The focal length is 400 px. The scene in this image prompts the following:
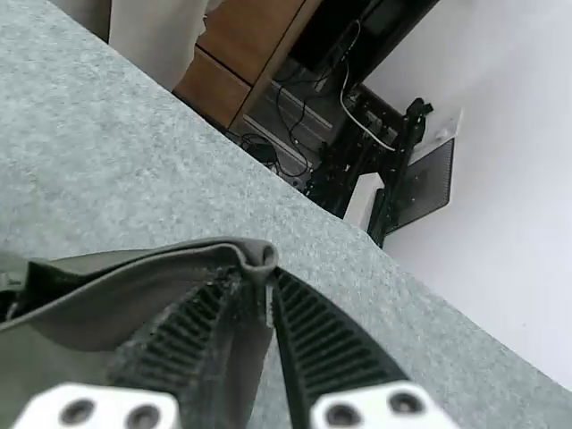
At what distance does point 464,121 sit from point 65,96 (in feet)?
3.28

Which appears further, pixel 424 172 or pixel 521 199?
pixel 424 172

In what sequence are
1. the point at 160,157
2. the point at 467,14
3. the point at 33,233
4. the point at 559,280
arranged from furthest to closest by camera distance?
1. the point at 467,14
2. the point at 559,280
3. the point at 160,157
4. the point at 33,233

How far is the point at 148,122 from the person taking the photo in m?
0.37

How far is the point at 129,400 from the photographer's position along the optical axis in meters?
0.07

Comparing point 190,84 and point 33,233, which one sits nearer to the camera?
point 33,233

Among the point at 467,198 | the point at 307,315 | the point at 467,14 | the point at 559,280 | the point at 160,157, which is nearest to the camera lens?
the point at 307,315

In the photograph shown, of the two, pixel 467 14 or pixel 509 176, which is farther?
pixel 467 14

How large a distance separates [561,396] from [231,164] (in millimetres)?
435

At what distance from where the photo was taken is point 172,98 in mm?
393

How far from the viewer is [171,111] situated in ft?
1.27

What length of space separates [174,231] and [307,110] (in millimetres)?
1269

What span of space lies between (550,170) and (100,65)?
0.74 m

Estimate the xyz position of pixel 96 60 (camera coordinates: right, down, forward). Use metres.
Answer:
(-0.170, -0.137, 0.374)

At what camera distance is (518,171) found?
0.80 metres

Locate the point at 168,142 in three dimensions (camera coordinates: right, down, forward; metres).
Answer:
(-0.102, -0.061, 0.370)

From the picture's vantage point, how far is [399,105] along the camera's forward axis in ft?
4.50

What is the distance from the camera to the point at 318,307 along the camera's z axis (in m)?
0.11

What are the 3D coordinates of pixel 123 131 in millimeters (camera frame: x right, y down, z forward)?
(-137, -68, 356)

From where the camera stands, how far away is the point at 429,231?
3.109 feet

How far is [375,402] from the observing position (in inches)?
3.00

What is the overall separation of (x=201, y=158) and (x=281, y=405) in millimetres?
221

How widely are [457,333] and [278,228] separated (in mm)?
215
